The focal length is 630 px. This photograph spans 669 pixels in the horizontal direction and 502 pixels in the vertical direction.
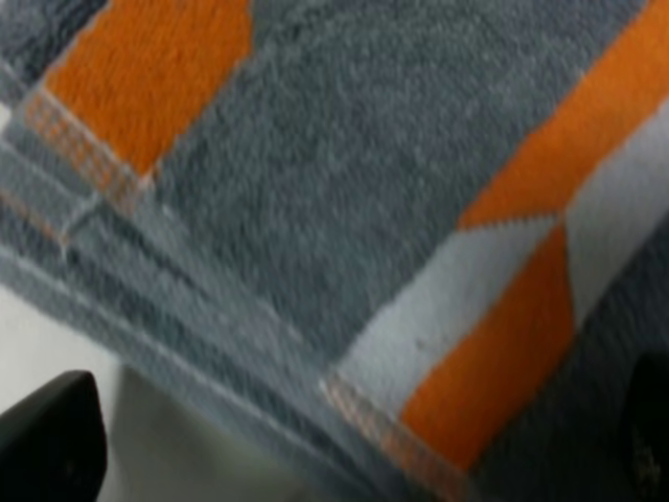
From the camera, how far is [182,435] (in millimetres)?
128

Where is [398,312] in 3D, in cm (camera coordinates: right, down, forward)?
(1.3, 1.2, 12.2)

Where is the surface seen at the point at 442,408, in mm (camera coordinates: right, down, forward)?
(21, 30, 121)

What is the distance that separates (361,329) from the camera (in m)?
0.121

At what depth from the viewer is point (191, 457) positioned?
0.128 meters

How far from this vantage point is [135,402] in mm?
127

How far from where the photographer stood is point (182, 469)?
0.418ft

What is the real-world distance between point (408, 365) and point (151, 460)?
0.177 feet

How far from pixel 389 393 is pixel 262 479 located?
0.032 meters

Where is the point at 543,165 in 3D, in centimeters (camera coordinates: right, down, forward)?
(4.1, -1.6, 12.5)

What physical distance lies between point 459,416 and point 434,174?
0.047 m

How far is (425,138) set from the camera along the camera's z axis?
12.4 cm

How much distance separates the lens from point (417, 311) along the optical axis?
122mm

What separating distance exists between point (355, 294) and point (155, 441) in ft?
0.163

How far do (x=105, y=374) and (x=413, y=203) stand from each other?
0.229 feet

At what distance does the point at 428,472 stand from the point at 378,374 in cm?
2.1

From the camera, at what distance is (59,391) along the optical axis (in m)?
0.096

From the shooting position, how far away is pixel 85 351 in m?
0.129
